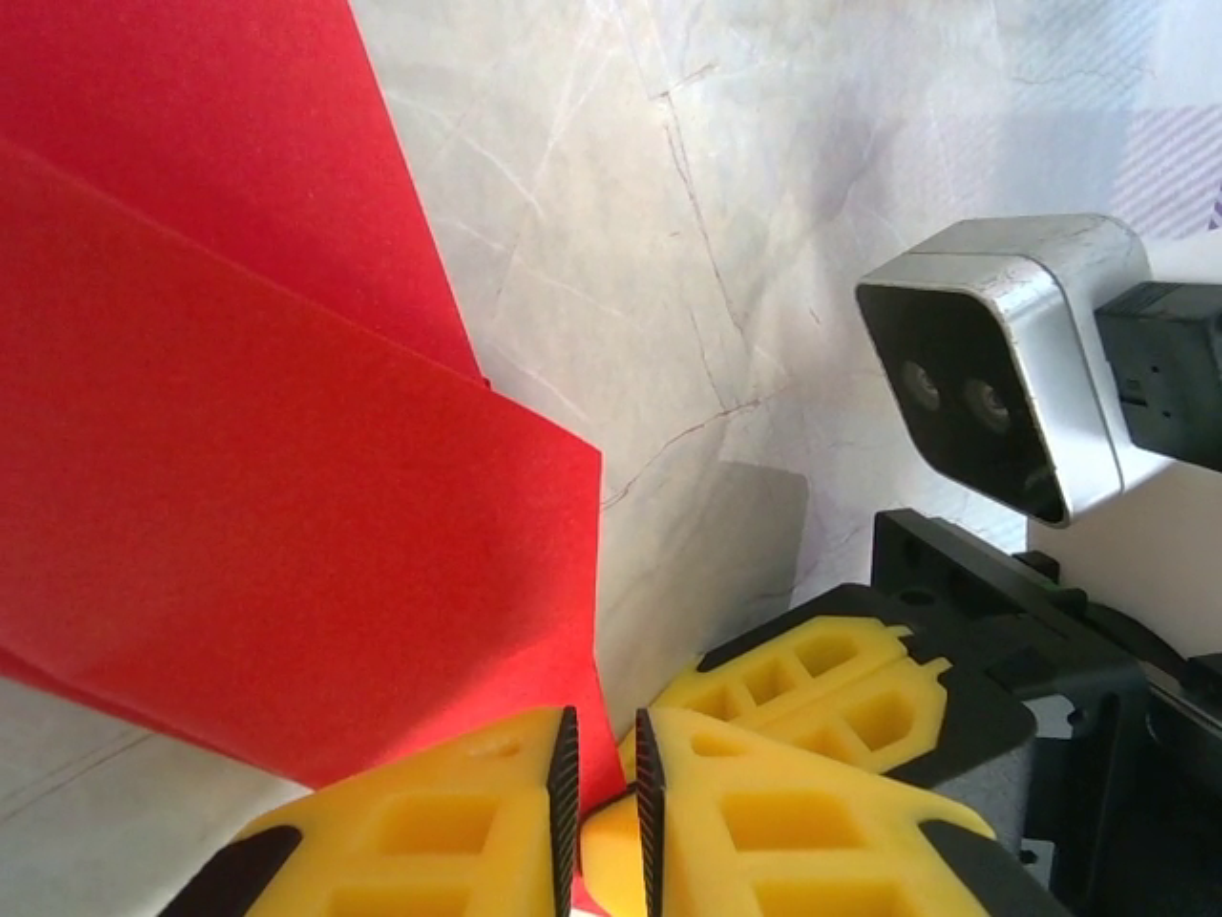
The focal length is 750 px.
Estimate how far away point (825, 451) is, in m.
0.167
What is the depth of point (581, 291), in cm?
10.3
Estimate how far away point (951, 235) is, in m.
0.128
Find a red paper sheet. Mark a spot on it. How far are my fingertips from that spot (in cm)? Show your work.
Where the fingertips would meet: pixel (606, 744), depth: about 9.3 cm
Red paper sheet: pixel (294, 549), depth: about 8.0 cm
Forward = object depth - fingertip depth = 8.0 - 9.3 = -1.3 cm
Right of the fingertips: about -3.4 cm
Down from the fingertips: about -2.6 cm
Straight-line distance = sqrt(forward^2 + right^2 + down^2) = sqrt((-1.3)^2 + (-3.4)^2 + (-2.6)^2) = 4.5 cm
